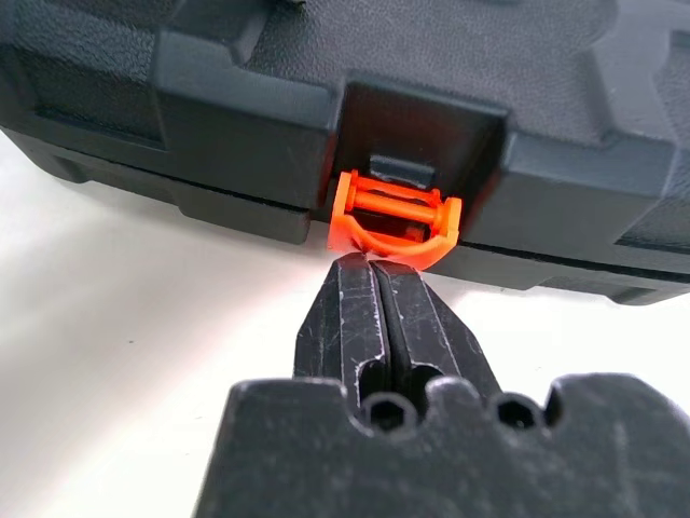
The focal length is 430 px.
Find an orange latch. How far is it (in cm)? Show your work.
Position in the image: (394, 215)
Edge pixels: (332, 207), (459, 237)
Span in pixels = sqrt((459 - 332)^2 + (237 - 207)^2) = 130 px
Physical span ≈ 2.9 cm
Depth = focal length * physical span / span in pixels = 430 * 2.9 / 130 = 9.6 cm
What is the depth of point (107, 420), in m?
0.10
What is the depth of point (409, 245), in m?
0.10
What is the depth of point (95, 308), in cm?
11.6
